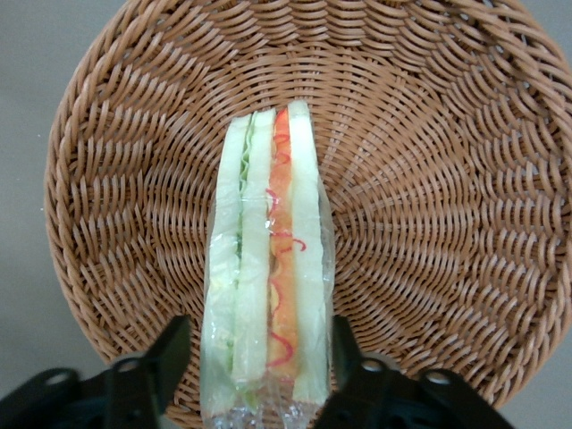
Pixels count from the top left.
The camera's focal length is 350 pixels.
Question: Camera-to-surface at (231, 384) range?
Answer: 12.4cm

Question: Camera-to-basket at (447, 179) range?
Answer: 20.9cm

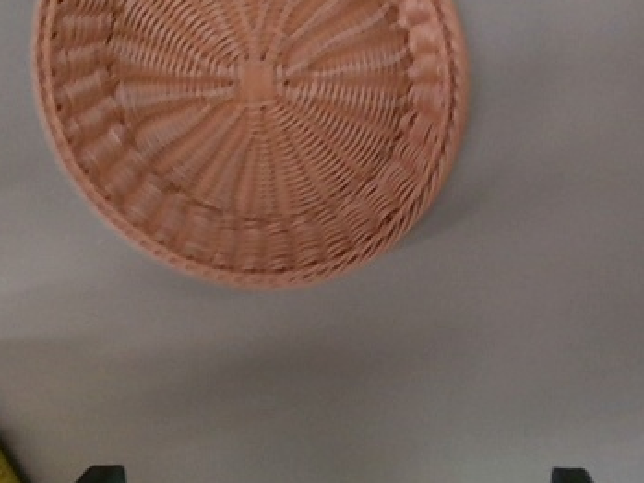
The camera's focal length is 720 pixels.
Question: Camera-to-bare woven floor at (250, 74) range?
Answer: 52.6cm

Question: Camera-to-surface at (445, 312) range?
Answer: 60.1cm

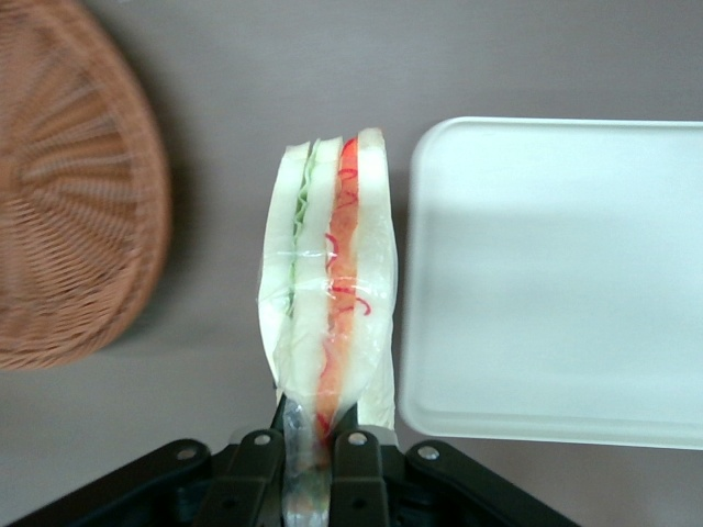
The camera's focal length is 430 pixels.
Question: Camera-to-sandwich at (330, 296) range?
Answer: 14.9cm

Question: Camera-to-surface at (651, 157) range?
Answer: 30.2cm

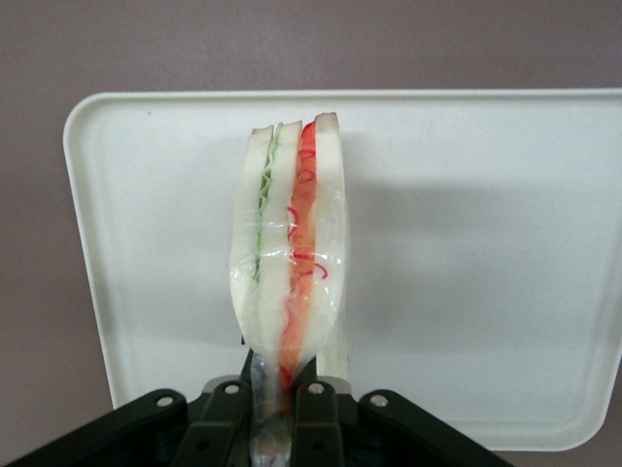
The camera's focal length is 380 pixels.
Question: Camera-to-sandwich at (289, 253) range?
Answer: 14.8cm

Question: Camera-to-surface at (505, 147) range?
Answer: 24.1cm

